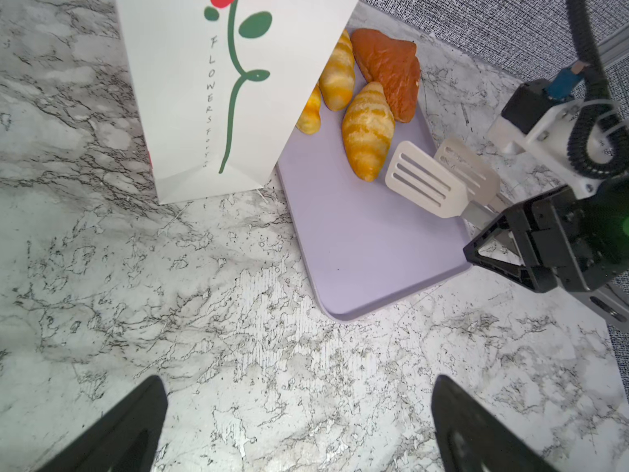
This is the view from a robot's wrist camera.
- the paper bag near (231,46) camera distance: 5.6 in
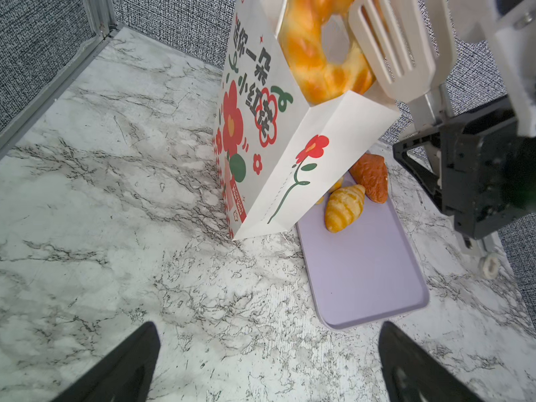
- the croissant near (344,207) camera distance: 17.5 in
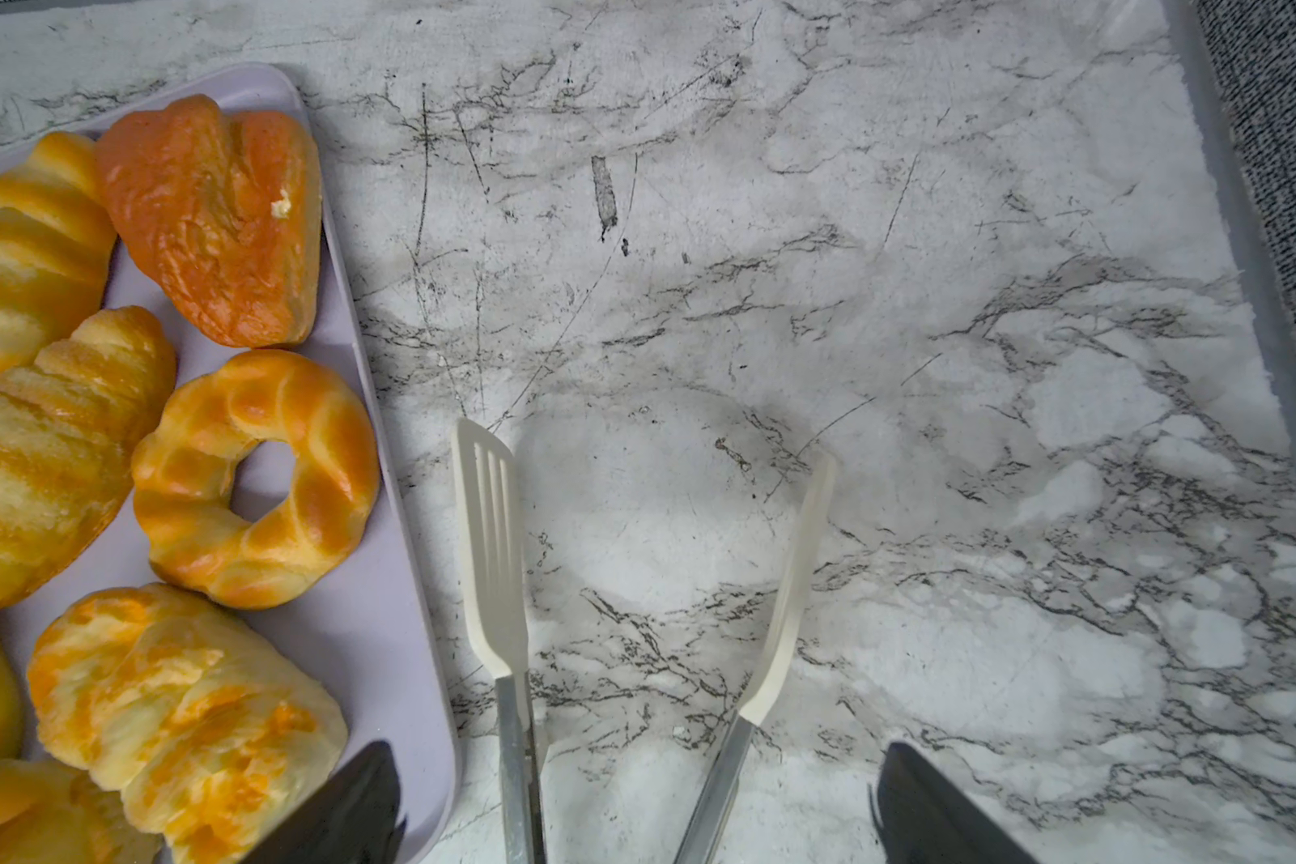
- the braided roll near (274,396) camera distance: 9.2 in
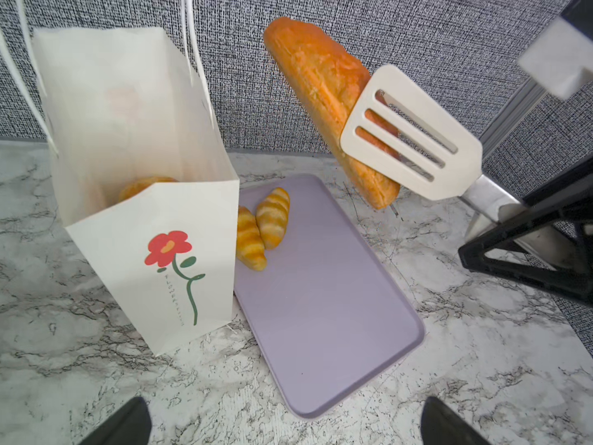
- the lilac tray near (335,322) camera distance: 17.6 in
